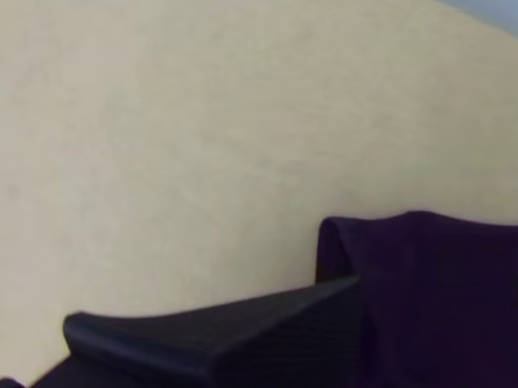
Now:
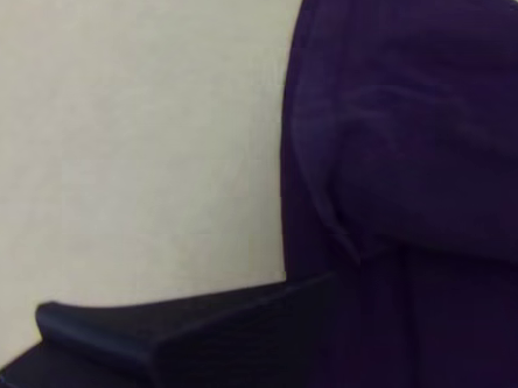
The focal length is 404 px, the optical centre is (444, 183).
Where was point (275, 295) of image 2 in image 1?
on the gripper
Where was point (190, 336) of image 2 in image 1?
on the gripper
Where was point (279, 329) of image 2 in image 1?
on the gripper
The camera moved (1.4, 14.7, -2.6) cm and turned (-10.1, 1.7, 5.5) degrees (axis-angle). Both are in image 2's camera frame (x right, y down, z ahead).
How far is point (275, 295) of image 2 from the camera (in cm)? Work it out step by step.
In image 1: it moves with the camera, so can't triangulate
Depth ≈ 7.6 cm
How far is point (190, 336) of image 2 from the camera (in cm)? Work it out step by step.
In image 1: it moves with the camera, so can't triangulate
Depth ≈ 4.8 cm
